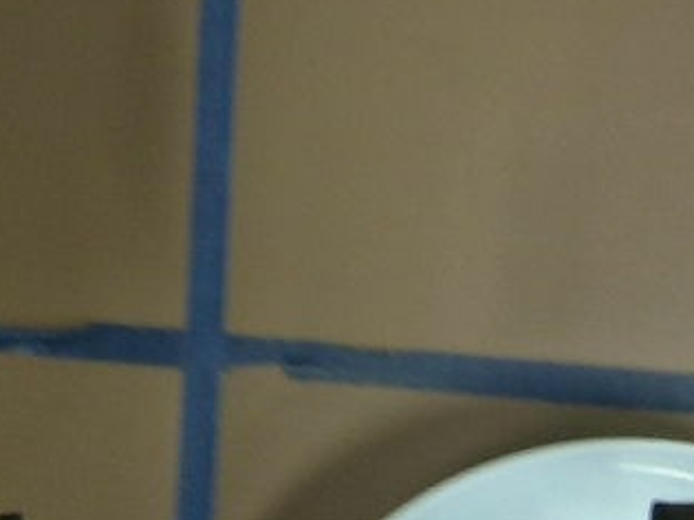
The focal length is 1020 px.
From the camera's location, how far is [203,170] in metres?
0.246

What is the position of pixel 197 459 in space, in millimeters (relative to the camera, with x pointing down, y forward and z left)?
(49, 257, 37)

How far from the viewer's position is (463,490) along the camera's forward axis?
259mm

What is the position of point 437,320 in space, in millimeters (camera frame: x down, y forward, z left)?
(15, 258, -22)

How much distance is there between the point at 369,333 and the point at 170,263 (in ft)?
0.171

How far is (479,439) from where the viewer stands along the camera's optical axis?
26.3 cm

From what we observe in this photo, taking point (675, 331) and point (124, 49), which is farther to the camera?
point (675, 331)

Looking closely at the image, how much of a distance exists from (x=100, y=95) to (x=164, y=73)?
0.016 meters

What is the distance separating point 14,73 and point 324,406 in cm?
11.2

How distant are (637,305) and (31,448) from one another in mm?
154

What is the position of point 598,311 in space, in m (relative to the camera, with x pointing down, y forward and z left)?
(0.012, 0.261, -0.062)

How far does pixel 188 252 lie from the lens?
0.249 meters

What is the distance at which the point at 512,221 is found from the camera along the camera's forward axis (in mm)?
256

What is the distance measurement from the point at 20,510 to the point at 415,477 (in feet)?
0.323

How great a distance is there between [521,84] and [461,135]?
19 mm

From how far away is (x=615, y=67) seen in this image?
0.832 ft

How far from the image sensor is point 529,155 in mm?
255

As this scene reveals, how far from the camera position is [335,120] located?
0.815 ft

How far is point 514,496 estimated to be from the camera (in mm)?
260
